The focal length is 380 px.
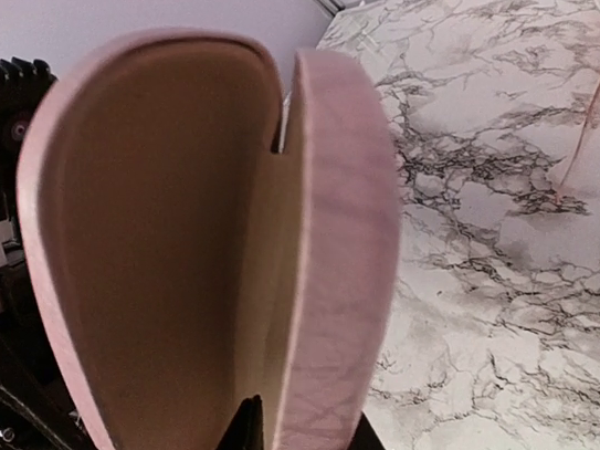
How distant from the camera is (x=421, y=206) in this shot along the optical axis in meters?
0.367

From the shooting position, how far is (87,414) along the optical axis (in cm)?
6.0

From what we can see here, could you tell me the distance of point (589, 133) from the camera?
25.6cm

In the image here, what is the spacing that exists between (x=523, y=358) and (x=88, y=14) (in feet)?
2.405

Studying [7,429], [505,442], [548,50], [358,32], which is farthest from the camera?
[358,32]

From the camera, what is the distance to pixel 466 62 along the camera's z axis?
393mm

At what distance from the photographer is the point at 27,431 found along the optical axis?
10.2cm

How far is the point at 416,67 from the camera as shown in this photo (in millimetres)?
455

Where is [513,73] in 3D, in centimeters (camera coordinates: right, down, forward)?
(22.6, -15.9, 33.9)

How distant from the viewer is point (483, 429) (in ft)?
0.768

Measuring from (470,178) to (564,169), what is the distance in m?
0.093

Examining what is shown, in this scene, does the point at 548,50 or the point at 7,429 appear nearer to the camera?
the point at 7,429

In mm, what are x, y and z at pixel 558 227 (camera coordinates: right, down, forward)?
(205, 2, 255)

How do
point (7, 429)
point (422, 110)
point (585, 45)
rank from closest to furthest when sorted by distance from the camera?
point (7, 429) < point (585, 45) < point (422, 110)

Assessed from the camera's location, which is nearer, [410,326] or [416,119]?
[410,326]

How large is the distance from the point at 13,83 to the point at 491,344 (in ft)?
1.058

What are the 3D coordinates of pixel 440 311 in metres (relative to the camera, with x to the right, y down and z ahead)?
(0.120, 0.074, 0.306)

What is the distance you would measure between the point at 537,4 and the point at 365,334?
0.479m

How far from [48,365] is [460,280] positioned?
0.983 ft

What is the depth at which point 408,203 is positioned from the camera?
381 millimetres

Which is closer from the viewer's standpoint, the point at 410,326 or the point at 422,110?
the point at 410,326

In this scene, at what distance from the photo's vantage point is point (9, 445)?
9.6 cm

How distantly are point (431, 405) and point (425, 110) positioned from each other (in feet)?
1.032
